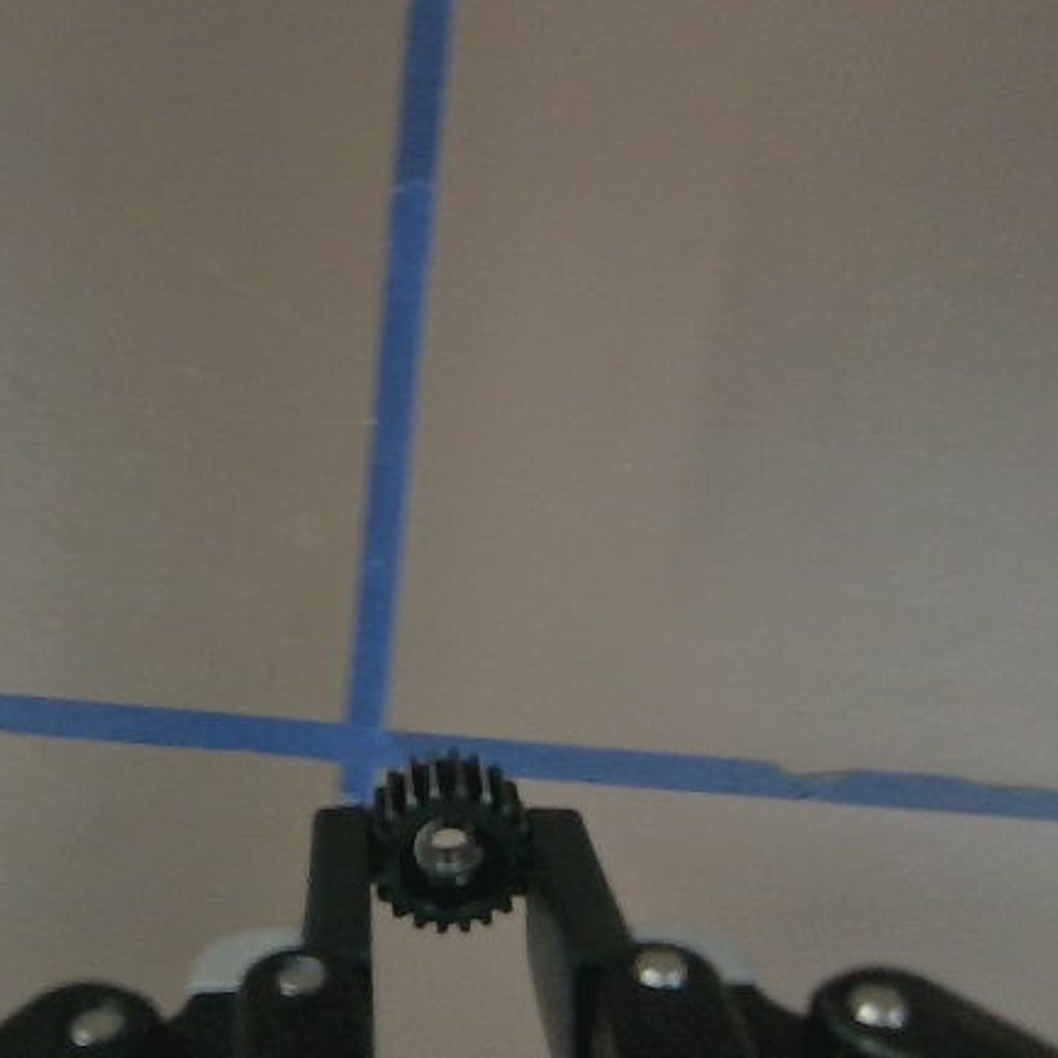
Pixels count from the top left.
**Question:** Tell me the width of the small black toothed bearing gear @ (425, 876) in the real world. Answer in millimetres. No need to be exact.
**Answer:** 19

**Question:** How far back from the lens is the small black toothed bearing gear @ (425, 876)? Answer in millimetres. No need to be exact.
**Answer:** 140

